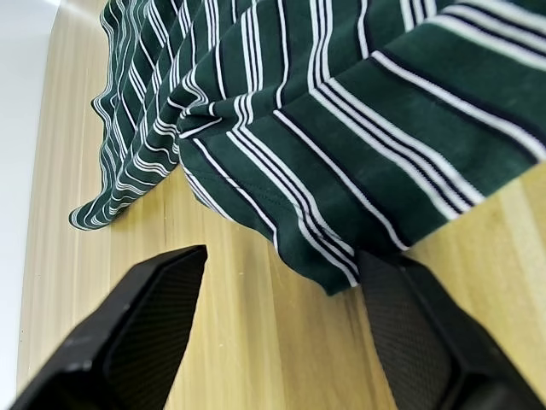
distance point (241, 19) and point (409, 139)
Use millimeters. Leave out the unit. 99
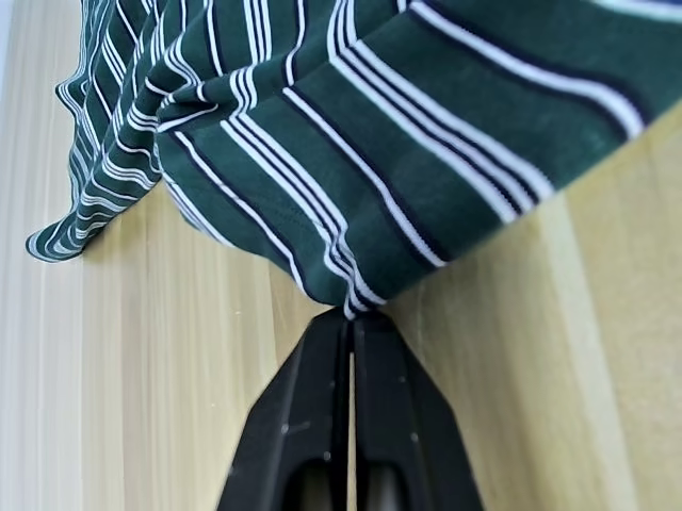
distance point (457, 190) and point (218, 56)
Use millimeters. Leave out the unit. 111
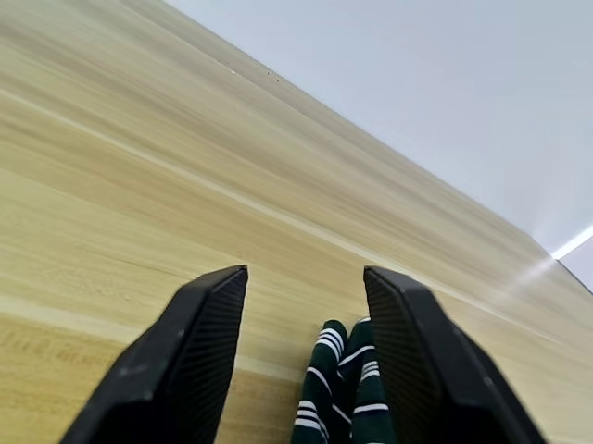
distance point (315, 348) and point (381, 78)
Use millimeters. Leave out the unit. 533
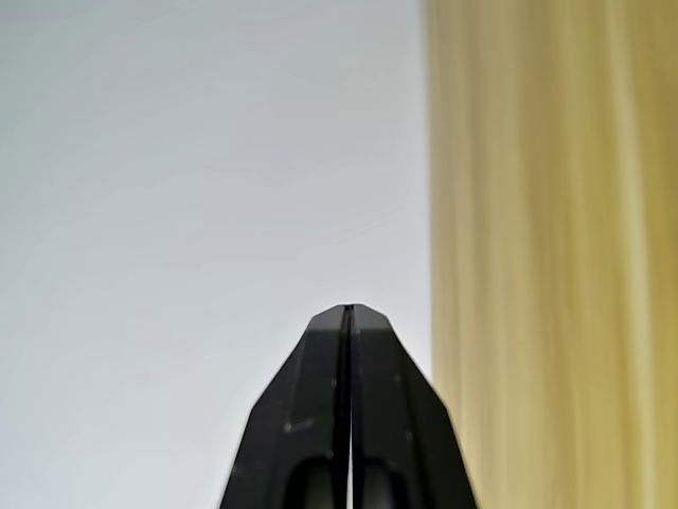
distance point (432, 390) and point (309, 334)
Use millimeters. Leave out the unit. 30
